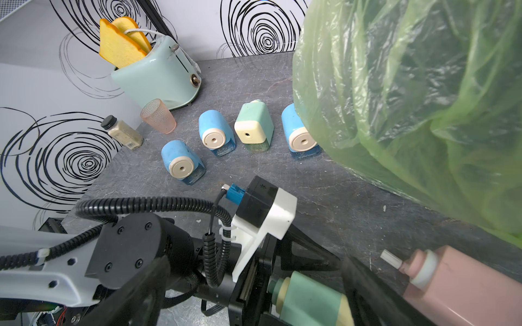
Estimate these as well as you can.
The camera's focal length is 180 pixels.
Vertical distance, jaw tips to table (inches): 7.9
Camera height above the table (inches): 11.9
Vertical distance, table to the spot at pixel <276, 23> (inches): 2.4
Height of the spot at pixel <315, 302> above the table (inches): 3.1
